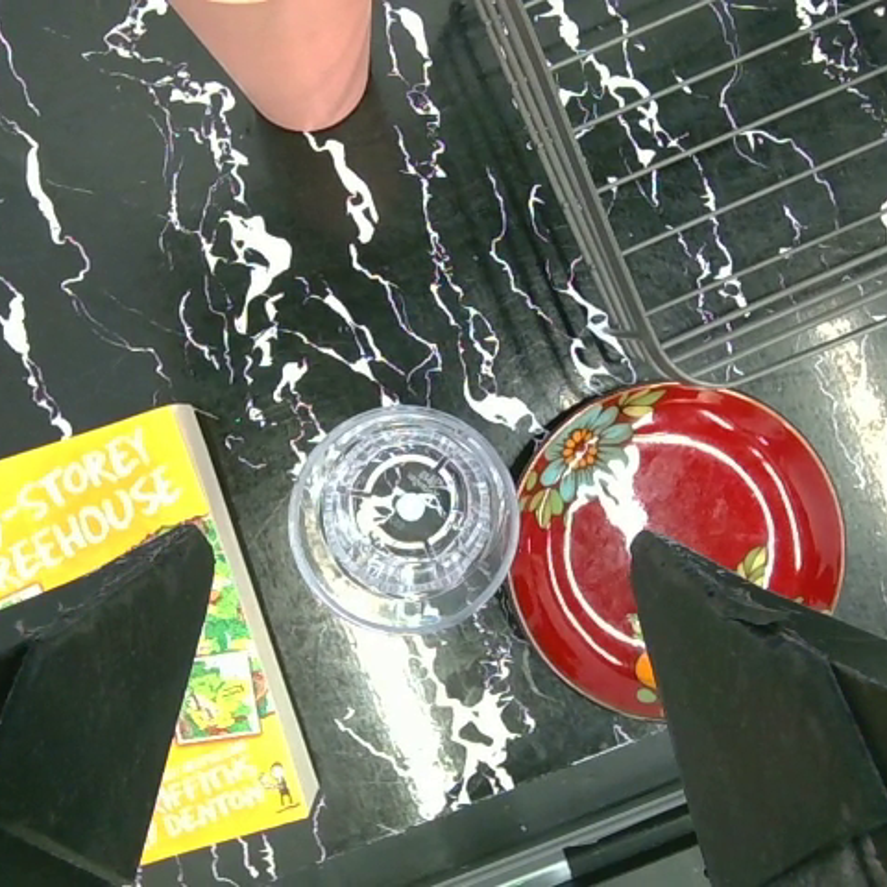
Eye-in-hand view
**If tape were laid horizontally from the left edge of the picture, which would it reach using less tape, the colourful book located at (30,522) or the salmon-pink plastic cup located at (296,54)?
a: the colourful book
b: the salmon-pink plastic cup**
a

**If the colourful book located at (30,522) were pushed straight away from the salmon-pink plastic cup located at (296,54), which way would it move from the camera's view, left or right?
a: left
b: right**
a

